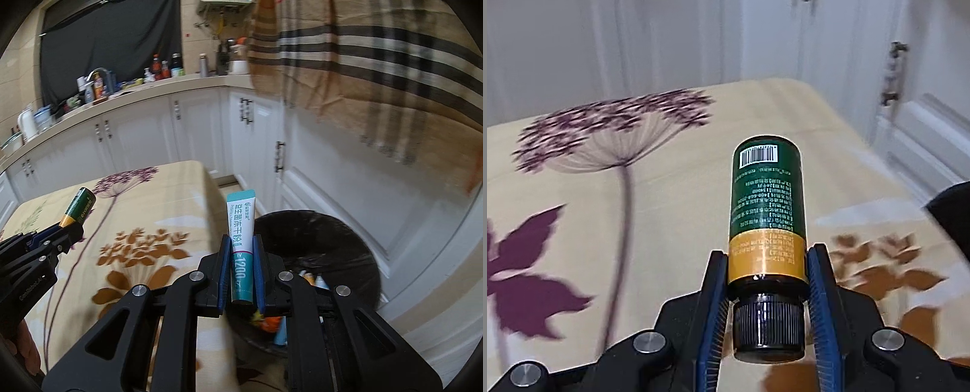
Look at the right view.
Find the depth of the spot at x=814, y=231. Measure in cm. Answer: 23.6 centimetres.
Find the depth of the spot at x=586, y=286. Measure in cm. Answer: 21.2 centimetres.
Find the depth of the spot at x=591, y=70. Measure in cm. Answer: 103.1 centimetres.
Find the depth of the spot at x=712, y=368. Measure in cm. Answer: 8.4 centimetres.
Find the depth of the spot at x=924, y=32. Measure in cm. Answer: 54.2 centimetres.
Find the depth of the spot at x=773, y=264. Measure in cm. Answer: 10.8 centimetres.
